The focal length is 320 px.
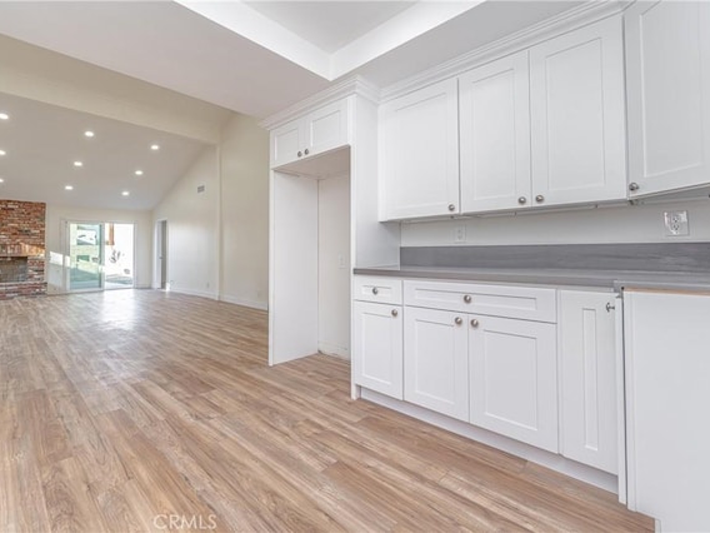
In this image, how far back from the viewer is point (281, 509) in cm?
132

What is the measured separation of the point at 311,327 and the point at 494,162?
2.34m

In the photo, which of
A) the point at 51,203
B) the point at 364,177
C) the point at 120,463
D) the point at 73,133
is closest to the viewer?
the point at 120,463

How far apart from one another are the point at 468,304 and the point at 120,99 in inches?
279

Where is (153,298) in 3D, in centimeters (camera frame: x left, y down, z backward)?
(510, 80, -772)

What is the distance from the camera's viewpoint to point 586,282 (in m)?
1.48

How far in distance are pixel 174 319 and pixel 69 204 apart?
6.72m

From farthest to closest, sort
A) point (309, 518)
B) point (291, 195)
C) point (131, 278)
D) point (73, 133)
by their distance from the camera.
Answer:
1. point (131, 278)
2. point (73, 133)
3. point (291, 195)
4. point (309, 518)

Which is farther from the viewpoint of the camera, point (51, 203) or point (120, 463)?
point (51, 203)

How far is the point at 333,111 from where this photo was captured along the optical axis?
2554 mm

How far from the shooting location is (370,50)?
2218 mm

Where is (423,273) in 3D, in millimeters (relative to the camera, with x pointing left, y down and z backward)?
(-410, 42, -1986)

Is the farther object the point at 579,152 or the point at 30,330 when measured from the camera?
the point at 30,330

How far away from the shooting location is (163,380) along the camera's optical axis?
2.63m

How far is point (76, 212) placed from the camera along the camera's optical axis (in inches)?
347

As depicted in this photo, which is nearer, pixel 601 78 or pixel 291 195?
pixel 601 78

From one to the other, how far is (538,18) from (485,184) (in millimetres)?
904

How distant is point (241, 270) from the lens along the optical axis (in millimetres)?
6680

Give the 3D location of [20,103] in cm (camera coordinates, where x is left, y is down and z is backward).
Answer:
(556, -271, -497)

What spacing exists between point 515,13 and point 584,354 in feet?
5.89

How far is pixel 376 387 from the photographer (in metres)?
2.27

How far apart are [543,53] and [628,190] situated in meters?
0.92

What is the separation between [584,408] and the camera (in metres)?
1.50
